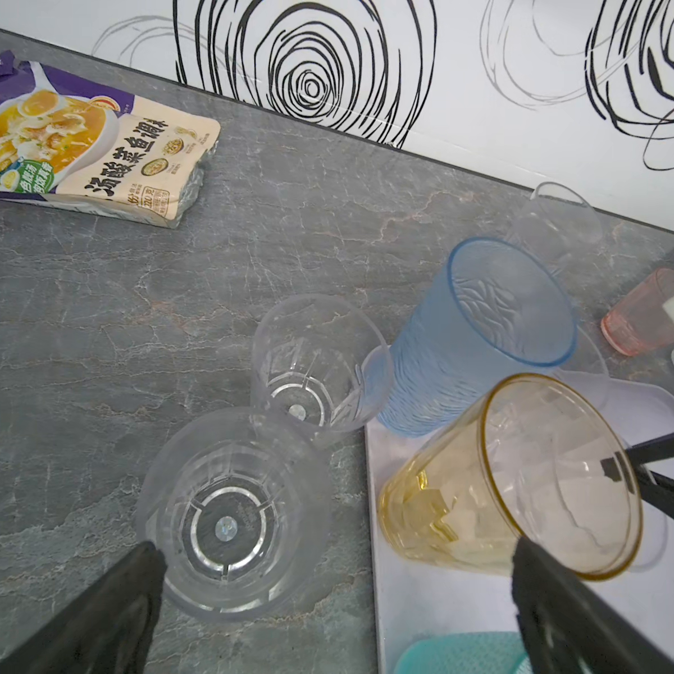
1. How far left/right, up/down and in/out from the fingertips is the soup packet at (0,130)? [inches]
10.9 to the left, 3.7 up, 11.3 forward
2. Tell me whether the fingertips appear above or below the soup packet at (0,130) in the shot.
below
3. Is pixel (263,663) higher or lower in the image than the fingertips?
lower
